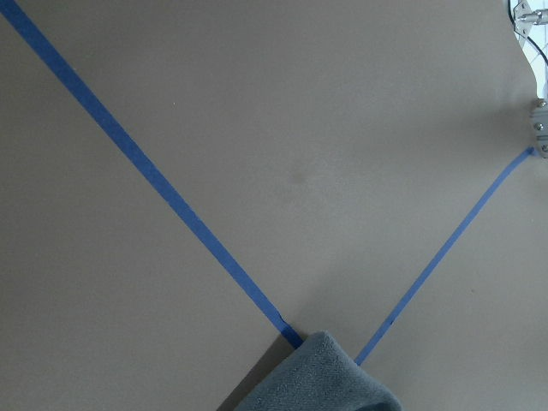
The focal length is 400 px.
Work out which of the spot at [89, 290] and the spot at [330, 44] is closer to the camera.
the spot at [89, 290]

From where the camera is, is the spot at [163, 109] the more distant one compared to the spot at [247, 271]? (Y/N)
N

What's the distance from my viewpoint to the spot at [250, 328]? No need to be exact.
roughly 0.32 m

